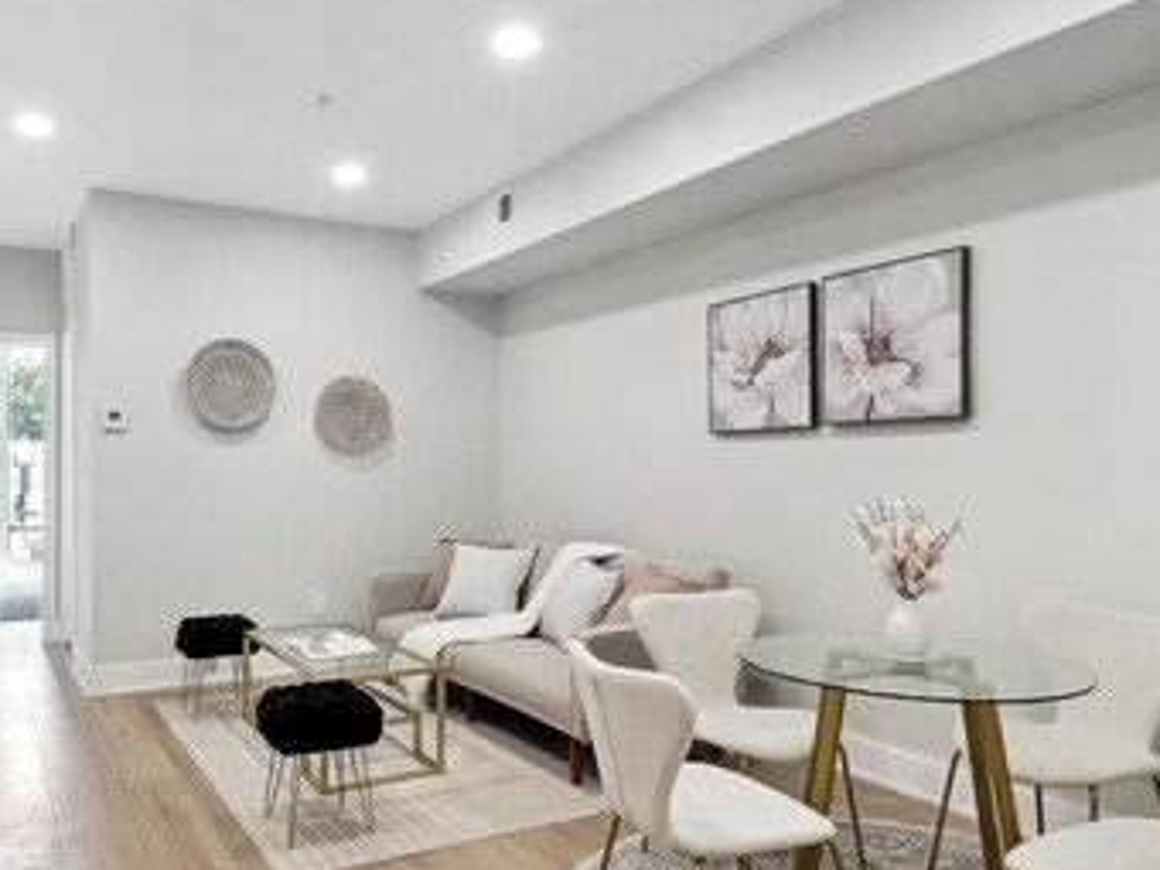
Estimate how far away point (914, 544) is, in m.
2.512
